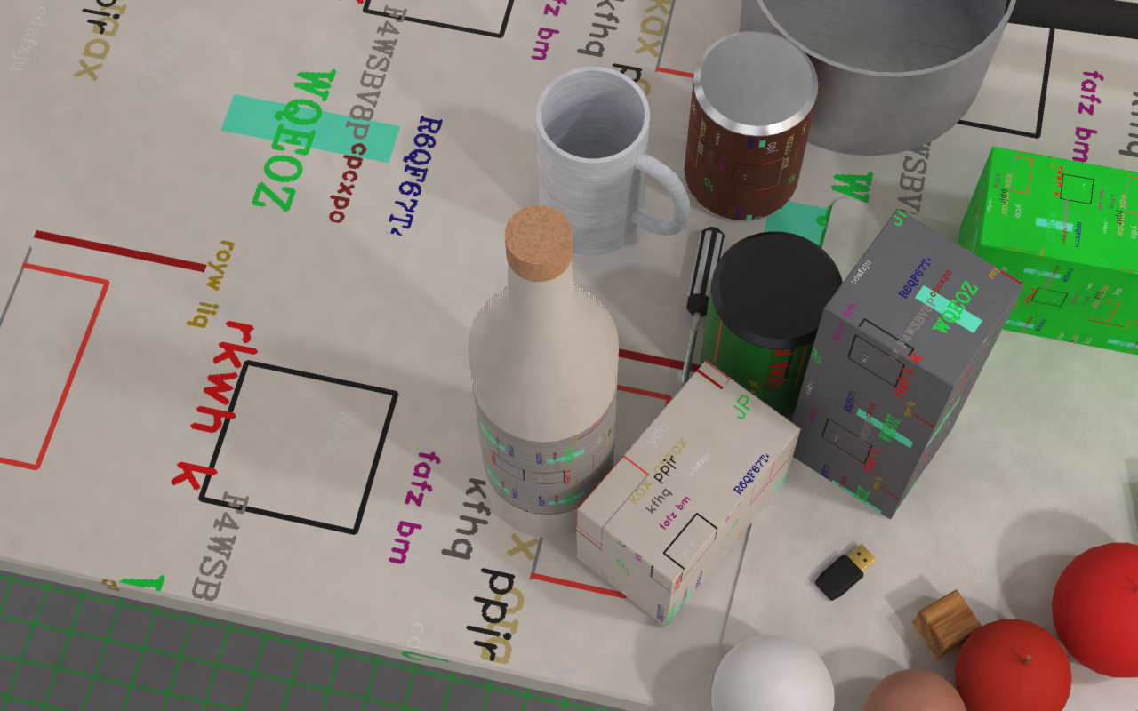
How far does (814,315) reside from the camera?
97.2 centimetres

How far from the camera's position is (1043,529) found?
1034mm

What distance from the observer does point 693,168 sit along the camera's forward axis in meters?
1.10

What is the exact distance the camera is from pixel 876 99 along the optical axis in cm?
108.3

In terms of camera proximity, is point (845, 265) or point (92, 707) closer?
point (845, 265)

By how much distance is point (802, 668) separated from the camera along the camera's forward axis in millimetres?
936

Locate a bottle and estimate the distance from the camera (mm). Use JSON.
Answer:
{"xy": [543, 381], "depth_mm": 853}

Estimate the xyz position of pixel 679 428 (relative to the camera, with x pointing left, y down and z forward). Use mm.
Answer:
(-61, 41, 971)

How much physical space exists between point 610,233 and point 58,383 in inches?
13.87

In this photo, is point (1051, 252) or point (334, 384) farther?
point (334, 384)

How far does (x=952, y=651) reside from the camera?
1.00m

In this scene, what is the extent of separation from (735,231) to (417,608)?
1.035ft

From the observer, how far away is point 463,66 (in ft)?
3.86

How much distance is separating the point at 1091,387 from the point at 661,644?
0.31 metres

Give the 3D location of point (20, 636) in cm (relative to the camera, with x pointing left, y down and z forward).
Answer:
(60.8, 31.2, 194.6)

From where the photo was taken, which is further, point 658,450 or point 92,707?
point 92,707

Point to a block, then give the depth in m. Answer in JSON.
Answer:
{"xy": [946, 624], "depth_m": 0.984}

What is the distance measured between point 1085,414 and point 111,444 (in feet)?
1.94

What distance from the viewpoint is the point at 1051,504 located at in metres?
1.04
